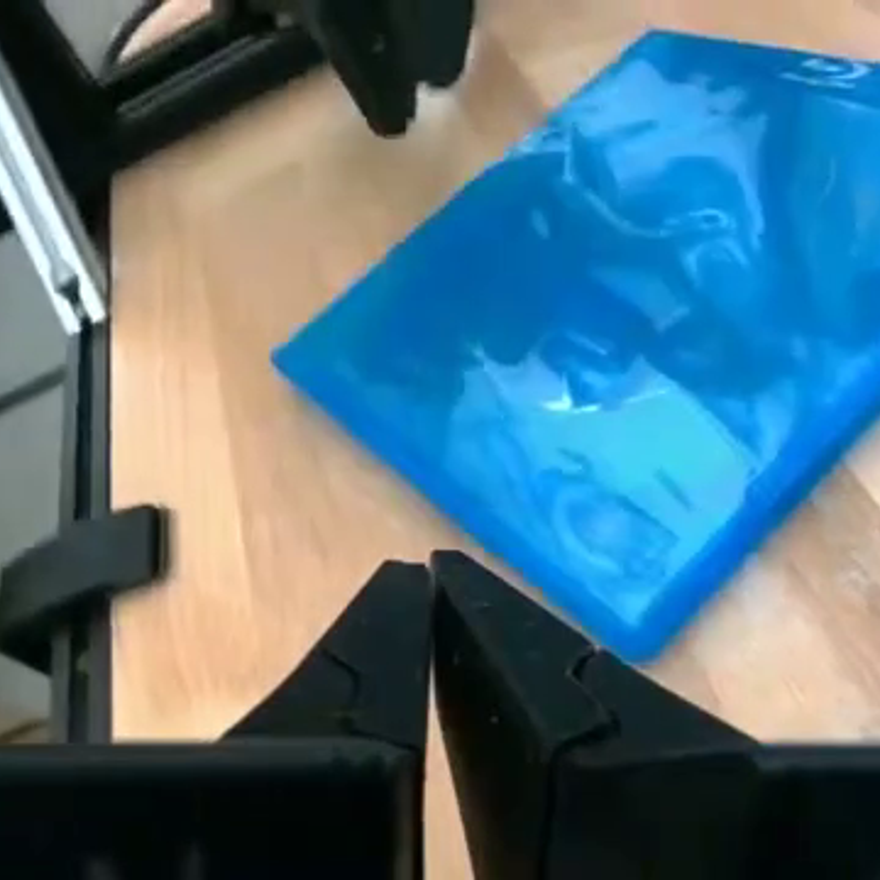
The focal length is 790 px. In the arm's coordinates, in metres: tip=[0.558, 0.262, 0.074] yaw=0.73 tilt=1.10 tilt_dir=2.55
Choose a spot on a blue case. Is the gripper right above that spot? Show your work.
Blue case: pixel (617, 355)
Where the gripper would land: (556, 739)
Offset right in the picture ≈ 0.032 m
Offset up in the picture ≈ 0.083 m
Picture right, in the arm's axes = (cos(yaw), sin(yaw)) = (cos(0.73), sin(0.73)) = (0.745, 0.667)
Picture up, in the arm's axes = (-sin(yaw), cos(yaw)) = (-0.667, 0.745)
Move = offset right × picture right + offset up × picture up = 0.032 × (0.745, 0.667) + 0.083 × (-0.667, 0.745) = (-0.032, 0.083) m
Goal = tip + move = (0.558, 0.262) + (-0.032, 0.083) = (0.526, 0.345) m
Length of the move = √((-0.032)² + 0.083²) = 0.089 m
Lined up (within 0.02 m)? 0.089 ≥ 0.02, so no
